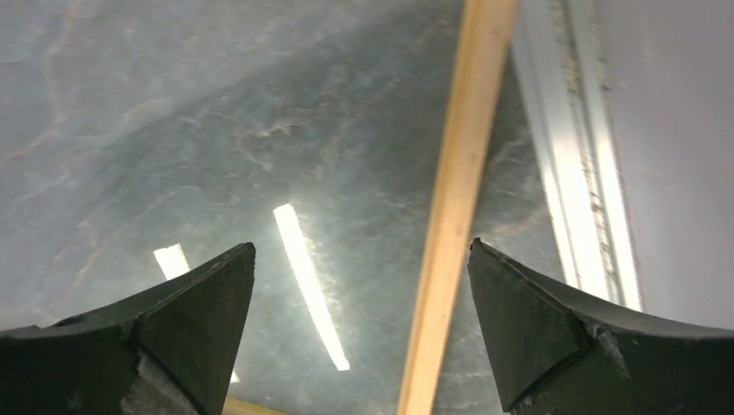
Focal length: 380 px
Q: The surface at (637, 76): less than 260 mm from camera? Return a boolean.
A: true
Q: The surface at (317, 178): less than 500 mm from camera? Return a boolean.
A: true
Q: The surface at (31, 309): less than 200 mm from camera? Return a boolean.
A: false
